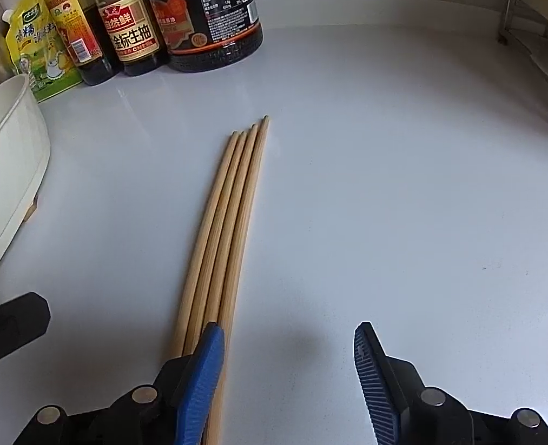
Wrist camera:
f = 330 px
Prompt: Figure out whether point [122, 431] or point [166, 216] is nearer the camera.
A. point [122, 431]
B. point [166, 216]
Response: A. point [122, 431]

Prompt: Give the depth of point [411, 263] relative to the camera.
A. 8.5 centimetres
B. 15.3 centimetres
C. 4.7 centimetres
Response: B. 15.3 centimetres

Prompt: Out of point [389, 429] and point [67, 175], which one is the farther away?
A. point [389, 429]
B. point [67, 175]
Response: B. point [67, 175]

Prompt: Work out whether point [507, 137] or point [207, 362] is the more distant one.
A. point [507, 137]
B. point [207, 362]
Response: A. point [507, 137]

